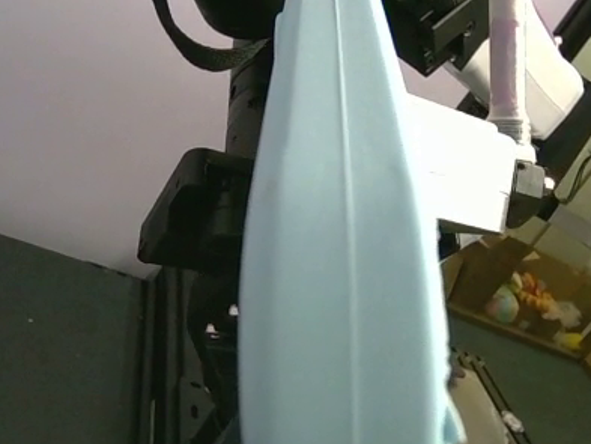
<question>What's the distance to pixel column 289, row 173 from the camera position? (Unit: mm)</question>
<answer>68 mm</answer>
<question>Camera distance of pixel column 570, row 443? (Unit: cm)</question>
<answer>271.5 cm</answer>
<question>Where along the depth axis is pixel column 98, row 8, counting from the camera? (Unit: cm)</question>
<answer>60.8 cm</answer>
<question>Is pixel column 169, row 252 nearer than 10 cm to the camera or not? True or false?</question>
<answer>False</answer>
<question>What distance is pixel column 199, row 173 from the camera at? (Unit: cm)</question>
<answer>18.1 cm</answer>
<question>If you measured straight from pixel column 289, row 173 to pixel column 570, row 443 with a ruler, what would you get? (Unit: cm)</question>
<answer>312.3 cm</answer>
